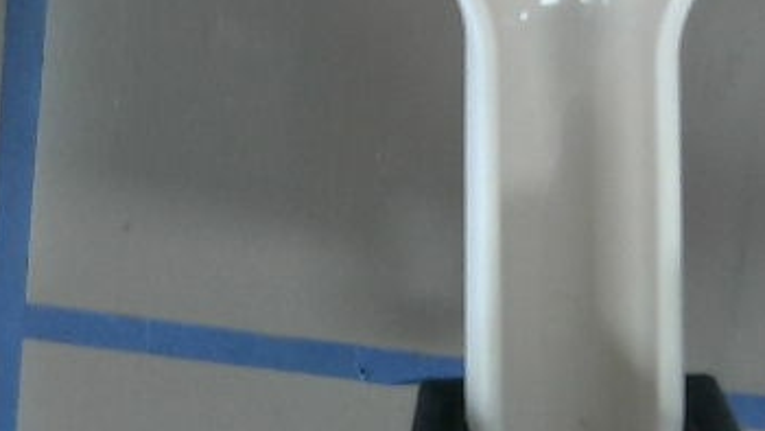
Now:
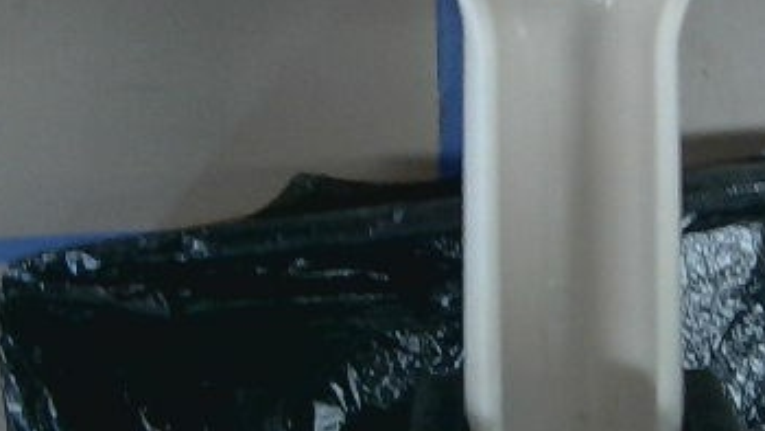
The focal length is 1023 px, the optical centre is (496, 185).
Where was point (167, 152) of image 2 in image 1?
out of view
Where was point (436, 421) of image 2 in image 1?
on the gripper
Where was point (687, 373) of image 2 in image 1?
on the gripper
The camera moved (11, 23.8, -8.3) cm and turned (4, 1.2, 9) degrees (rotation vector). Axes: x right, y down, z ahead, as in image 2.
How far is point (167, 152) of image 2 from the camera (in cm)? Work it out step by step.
Same point in image 1: out of view, so can't triangulate
Depth ≈ 36.4 cm
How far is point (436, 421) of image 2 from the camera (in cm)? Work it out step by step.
Same point in image 1: it moves with the camera, so can't triangulate
Depth ≈ 13.2 cm
